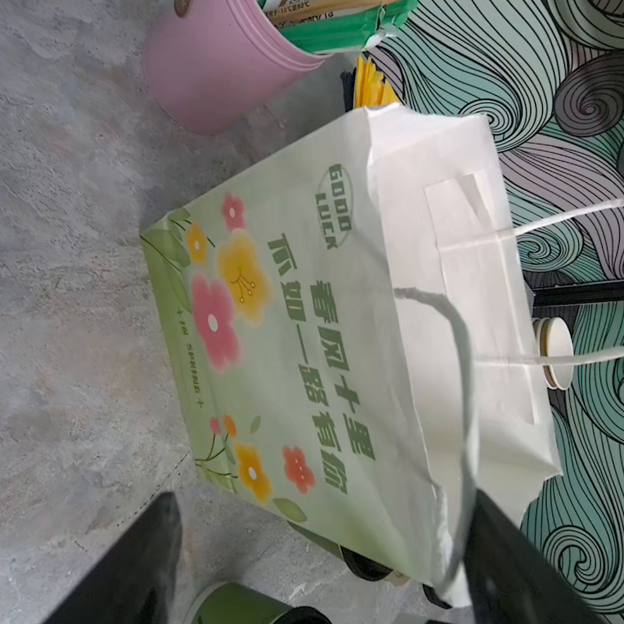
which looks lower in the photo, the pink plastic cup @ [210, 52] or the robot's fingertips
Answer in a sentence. The robot's fingertips are lower in the photo.
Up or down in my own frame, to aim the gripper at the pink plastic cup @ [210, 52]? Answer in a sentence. For pointing at the pink plastic cup @ [210, 52], the required vertical shift in the gripper's frame is up.
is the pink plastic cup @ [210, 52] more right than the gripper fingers No.
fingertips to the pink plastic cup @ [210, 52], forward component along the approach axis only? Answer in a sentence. The approach depth from the fingertips to the pink plastic cup @ [210, 52] is about 30.2 centimeters.
